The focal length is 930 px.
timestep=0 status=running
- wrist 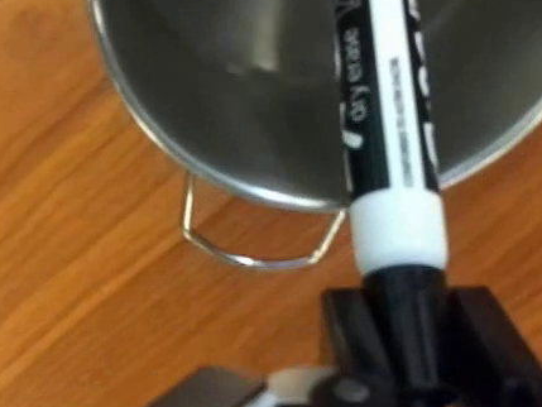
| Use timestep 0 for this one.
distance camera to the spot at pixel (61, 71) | 246 millimeters |
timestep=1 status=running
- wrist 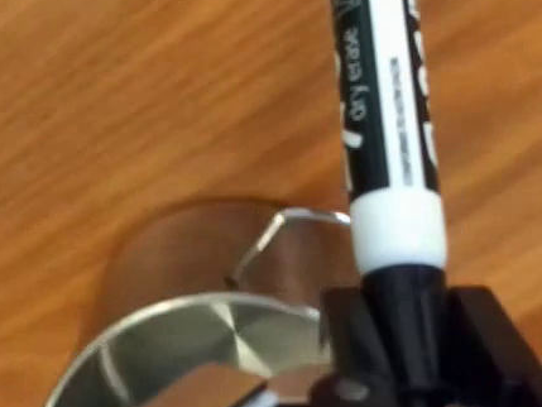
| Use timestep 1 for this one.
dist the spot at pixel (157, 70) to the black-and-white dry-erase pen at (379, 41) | 104 millimeters |
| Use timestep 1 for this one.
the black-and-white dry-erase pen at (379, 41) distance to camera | 174 millimeters |
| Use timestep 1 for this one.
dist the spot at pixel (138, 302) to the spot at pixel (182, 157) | 61 millimeters |
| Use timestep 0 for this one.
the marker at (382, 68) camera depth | 171 millimeters |
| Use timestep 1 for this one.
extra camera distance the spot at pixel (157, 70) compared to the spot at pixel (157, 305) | 45 millimeters |
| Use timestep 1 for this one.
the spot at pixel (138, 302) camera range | 225 millimeters |
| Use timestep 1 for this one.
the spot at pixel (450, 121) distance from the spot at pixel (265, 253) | 69 millimeters |
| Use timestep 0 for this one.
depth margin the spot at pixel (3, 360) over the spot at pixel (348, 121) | 115 millimeters |
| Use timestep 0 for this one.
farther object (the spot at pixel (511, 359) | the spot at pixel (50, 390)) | The spot at pixel (50, 390) |
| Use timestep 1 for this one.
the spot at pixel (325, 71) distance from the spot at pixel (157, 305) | 86 millimeters |
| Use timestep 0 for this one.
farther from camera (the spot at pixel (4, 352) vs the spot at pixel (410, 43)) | The spot at pixel (4, 352) |
